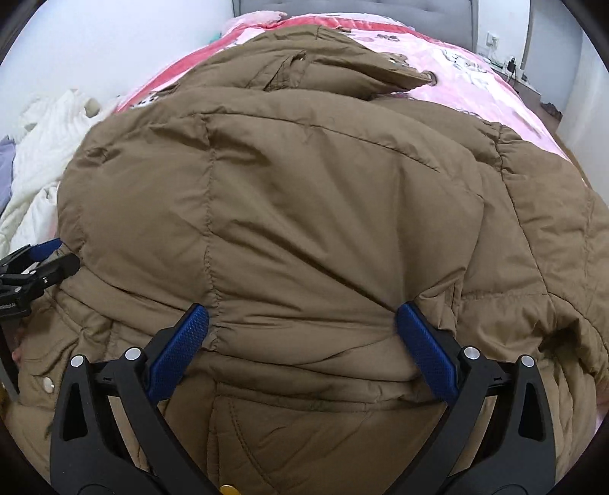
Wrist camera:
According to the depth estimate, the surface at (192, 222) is 10 centimeters from the camera.
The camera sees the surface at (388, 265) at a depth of 10 centimeters.
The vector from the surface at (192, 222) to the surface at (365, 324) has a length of 9 centimeters.
